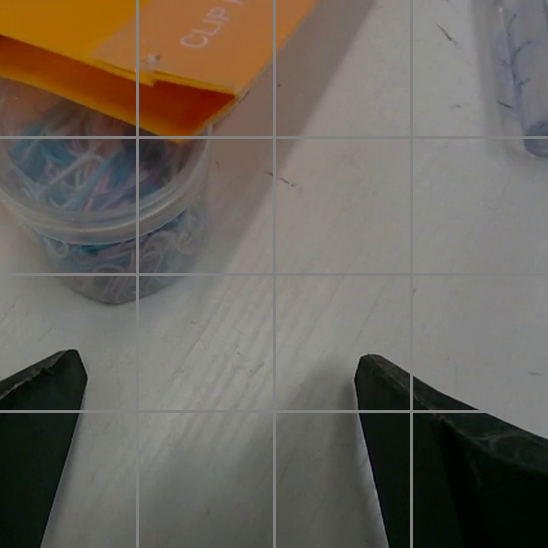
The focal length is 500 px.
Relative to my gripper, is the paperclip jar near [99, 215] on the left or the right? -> Left
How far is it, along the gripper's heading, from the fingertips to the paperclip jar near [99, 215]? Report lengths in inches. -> 0.6 inches
